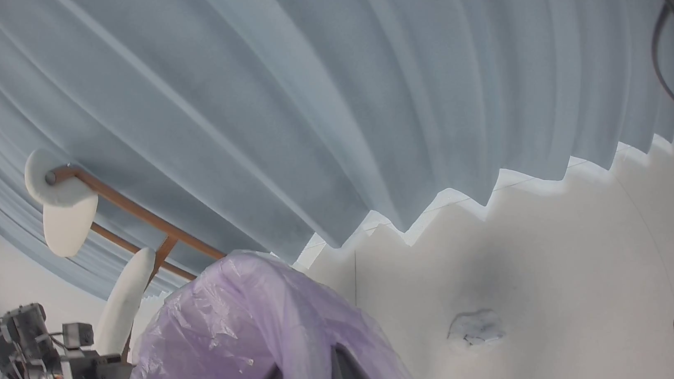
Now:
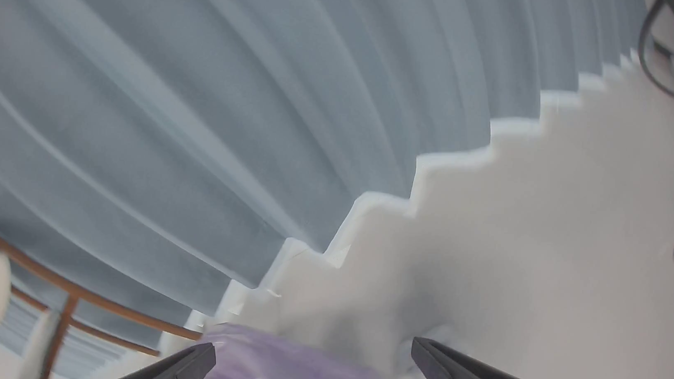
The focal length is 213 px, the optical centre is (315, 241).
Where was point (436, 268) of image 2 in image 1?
[493, 268]
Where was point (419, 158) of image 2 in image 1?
[502, 170]
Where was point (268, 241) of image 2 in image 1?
[357, 210]
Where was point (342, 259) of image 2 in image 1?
[415, 239]
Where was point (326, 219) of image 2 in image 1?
[415, 205]
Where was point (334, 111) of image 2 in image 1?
[449, 122]
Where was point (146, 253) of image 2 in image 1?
[249, 203]
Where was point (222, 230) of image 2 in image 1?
[326, 197]
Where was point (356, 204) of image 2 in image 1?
[439, 196]
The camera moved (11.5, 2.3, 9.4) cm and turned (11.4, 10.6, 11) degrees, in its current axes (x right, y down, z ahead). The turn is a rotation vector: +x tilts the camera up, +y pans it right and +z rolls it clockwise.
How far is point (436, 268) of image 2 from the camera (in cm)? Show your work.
Match in image 1: (493, 268)
Lens distortion: too large to triangulate
Depth by eye ≈ 34.1 cm
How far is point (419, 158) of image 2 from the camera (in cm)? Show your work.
Match in image 1: (502, 170)
Lens distortion: too large to triangulate
Depth by eye ≈ 45.0 cm
